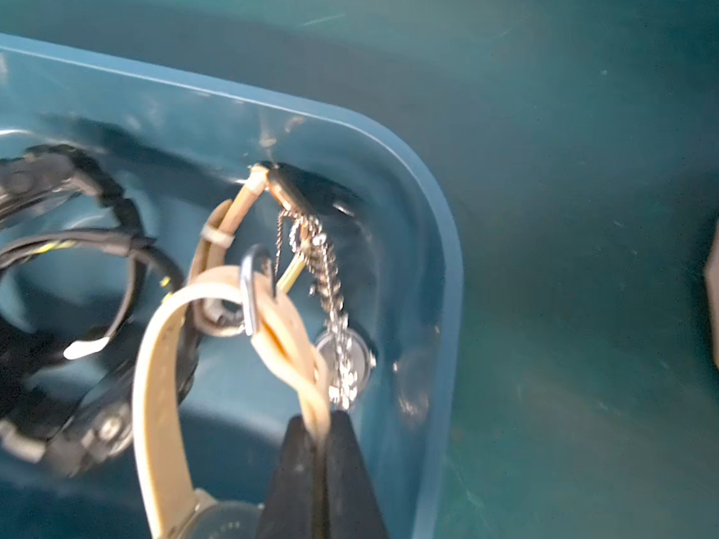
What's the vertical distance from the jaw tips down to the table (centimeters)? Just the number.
9.5
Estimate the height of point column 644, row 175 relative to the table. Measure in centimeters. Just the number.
0.0
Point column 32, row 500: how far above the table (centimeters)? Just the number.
1.8
